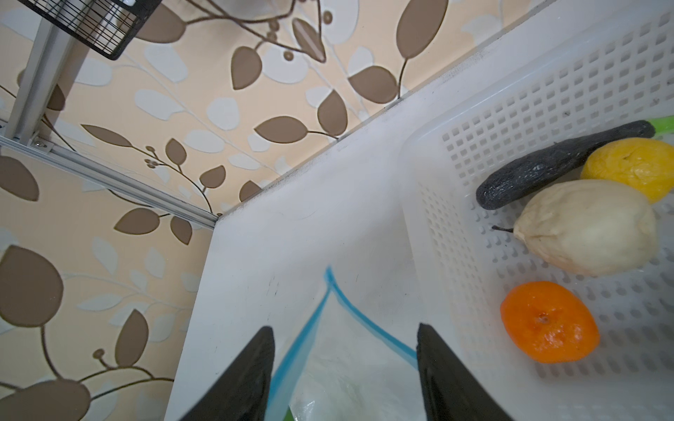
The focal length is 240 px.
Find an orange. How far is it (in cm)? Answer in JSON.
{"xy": [548, 322], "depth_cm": 17.7}
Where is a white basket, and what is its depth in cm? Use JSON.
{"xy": [600, 84], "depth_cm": 21.2}
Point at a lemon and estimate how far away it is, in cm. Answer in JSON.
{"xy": [614, 161], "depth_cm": 19.1}
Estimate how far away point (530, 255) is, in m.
0.238
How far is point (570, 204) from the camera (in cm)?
18.4
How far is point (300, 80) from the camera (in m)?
0.454
